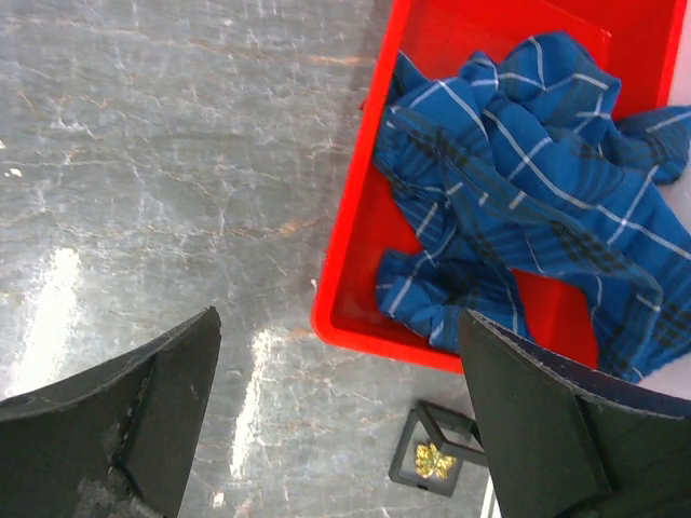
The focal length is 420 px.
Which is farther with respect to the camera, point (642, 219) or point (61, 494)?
point (642, 219)

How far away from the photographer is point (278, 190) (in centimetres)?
39.8

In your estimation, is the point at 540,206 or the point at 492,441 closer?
the point at 492,441

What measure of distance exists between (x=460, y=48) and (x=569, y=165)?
0.219 metres

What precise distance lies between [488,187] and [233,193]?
0.730 ft

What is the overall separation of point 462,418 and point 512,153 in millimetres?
267

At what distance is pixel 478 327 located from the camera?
0.417 ft

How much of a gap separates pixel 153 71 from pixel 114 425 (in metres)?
0.378

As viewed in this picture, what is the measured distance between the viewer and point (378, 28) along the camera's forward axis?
430mm

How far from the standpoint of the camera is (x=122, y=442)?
0.083m

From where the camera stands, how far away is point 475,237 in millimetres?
356

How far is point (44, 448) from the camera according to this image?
6.1 cm

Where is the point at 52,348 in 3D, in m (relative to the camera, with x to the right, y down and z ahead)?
(-0.242, 0.073, 0.347)

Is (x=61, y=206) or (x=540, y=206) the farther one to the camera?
(x=61, y=206)

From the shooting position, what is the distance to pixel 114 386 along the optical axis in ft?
0.268

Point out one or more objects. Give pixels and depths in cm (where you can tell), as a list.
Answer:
- small black case [406, 445]: 41.2 cm
- red bin [356, 216]

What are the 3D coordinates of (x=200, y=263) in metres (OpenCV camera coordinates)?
(-0.129, 0.003, 0.379)

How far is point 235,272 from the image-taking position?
386mm
